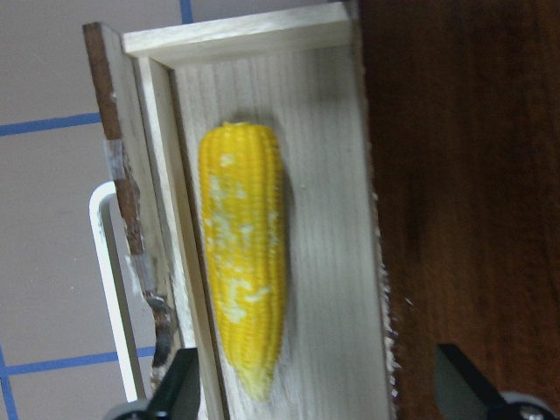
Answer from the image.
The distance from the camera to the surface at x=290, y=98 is 27.0 cm.
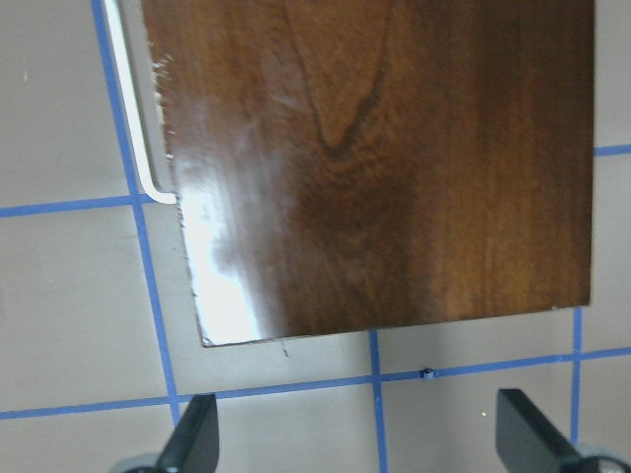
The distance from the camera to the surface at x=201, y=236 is 28.5 cm.
